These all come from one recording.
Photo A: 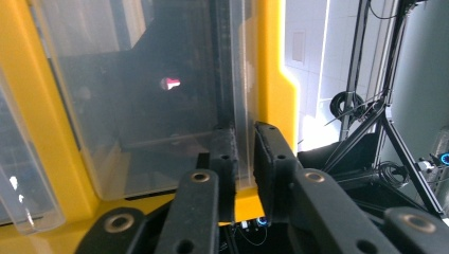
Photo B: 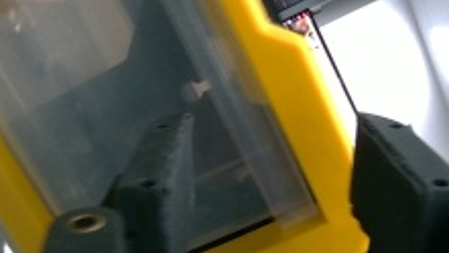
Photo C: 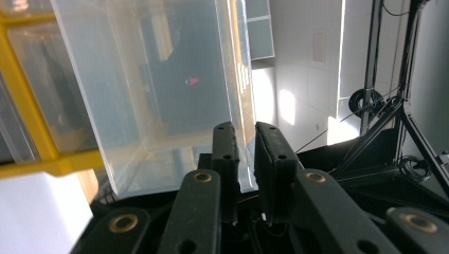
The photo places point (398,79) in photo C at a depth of 50.2 in.
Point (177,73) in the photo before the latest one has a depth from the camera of 5.3 in.
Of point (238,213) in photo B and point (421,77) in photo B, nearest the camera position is point (238,213) in photo B.
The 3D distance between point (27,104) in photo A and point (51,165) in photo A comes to 1.0 in.
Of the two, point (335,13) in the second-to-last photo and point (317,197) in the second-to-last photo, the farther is point (335,13) in the second-to-last photo.
